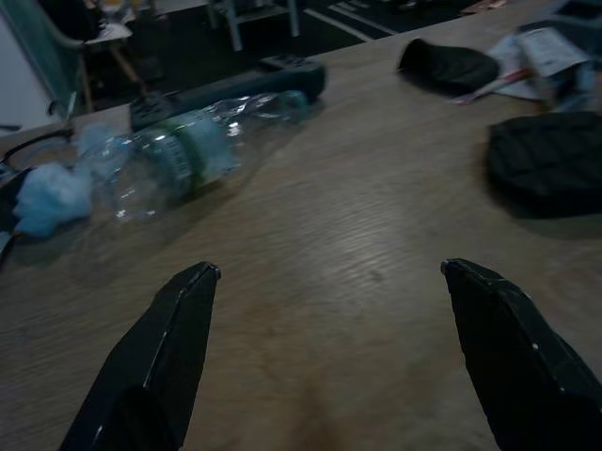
closer one (the spot at column 169, row 414, the spot at column 265, row 313) ... the spot at column 169, row 414
the spot at column 464, row 147 z-depth ... 33cm
the bottle at column 189, row 155 observed depth ... 30cm
